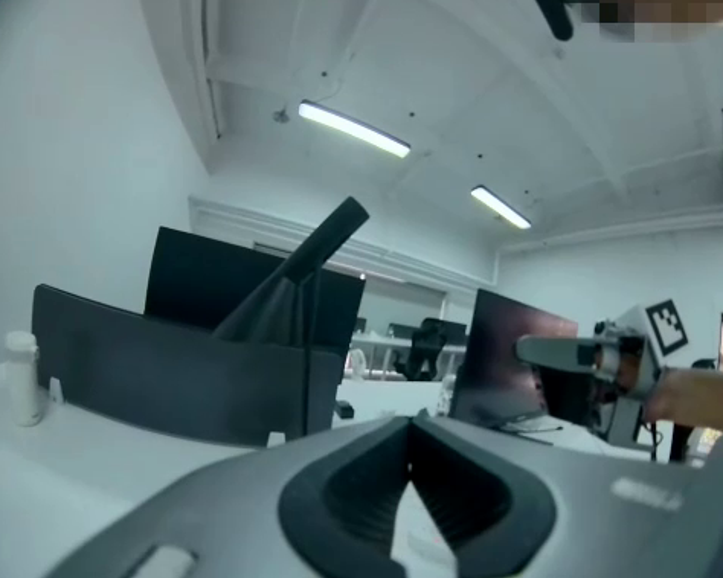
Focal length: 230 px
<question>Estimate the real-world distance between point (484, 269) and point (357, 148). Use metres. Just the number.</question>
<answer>3.463</answer>
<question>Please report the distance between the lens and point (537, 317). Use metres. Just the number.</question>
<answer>0.574</answer>
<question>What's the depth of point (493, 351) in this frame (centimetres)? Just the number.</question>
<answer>51.7</answer>
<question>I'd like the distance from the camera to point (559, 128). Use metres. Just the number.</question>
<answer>1.827</answer>
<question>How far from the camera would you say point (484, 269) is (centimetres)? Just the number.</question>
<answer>455.7</answer>
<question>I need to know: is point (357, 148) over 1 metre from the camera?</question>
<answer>yes</answer>
